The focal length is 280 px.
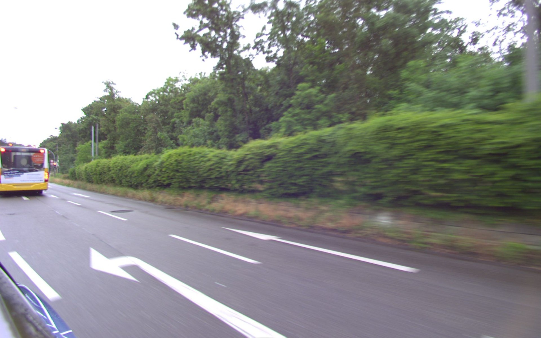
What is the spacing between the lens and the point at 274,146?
8.89m

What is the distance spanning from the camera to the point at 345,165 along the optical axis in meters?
7.34

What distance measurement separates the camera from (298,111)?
1669 centimetres

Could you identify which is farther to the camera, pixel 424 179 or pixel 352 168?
pixel 352 168

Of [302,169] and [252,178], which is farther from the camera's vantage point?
[252,178]

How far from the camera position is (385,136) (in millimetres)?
6322

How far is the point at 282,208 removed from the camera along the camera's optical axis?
28.6 feet

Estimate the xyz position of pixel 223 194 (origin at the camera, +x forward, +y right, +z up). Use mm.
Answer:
(11077, -1700, -1018)

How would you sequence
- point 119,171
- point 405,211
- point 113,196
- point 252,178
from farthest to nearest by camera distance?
point 119,171 → point 113,196 → point 252,178 → point 405,211

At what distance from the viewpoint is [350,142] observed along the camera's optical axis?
7078 mm

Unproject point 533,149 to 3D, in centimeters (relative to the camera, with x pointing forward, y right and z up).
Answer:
(462, 439, 30)

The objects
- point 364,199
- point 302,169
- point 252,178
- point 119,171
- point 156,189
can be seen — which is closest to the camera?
point 364,199

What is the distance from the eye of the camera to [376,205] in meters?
6.88

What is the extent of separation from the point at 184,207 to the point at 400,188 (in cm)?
906

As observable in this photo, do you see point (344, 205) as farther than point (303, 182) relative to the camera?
No

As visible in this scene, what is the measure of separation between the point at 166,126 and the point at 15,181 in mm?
15928

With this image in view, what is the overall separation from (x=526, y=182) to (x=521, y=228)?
0.79 meters

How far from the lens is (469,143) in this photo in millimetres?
5196

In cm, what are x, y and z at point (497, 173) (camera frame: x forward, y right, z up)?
(498, 411, -9)

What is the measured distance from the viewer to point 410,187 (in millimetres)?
6330

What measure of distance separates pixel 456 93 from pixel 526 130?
6.97 metres

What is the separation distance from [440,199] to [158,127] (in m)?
28.1

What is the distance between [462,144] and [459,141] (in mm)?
91
